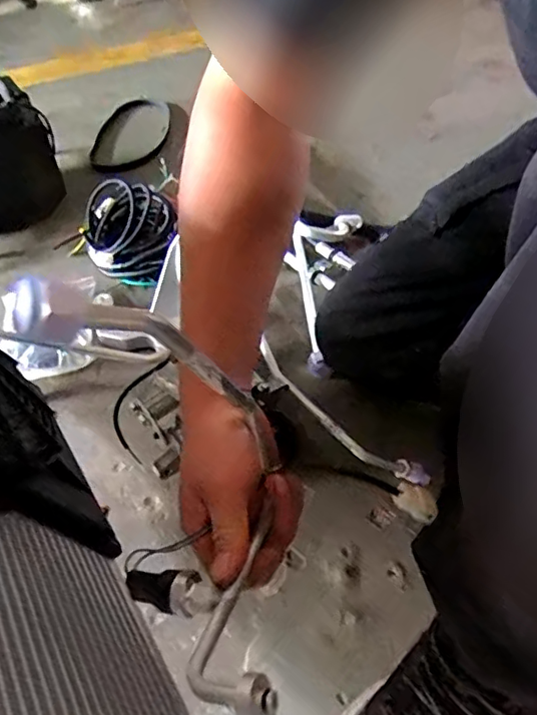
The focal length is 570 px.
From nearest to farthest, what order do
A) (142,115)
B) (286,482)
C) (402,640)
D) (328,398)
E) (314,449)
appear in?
(286,482), (402,640), (314,449), (328,398), (142,115)

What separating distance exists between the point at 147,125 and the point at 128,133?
0.051 m

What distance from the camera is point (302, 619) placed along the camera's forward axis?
1.662 feet

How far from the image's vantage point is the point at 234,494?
363mm

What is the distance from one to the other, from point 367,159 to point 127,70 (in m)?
0.647

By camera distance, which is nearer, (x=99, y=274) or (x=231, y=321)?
(x=231, y=321)

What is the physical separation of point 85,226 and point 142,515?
471mm

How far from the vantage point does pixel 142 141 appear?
3.795 ft

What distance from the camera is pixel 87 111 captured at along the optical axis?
3.989ft

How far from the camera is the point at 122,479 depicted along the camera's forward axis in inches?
24.03

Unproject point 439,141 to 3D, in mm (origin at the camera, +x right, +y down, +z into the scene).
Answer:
(339, -428, 1124)

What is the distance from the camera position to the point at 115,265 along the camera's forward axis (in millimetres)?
797

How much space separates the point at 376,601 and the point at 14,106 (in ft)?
2.771

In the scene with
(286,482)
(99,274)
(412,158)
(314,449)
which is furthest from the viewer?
(412,158)

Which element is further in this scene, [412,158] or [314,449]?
[412,158]

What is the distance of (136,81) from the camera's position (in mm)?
1299

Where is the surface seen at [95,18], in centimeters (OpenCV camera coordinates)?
(-52.2, -102.4, 171.2)

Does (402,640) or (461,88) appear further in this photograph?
(461,88)

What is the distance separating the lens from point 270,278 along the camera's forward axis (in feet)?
1.365

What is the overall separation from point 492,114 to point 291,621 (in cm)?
106.2

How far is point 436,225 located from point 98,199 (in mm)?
545

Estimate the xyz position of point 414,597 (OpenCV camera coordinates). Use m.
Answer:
(0.131, 0.215, 0.508)

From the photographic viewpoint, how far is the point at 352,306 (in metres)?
0.607
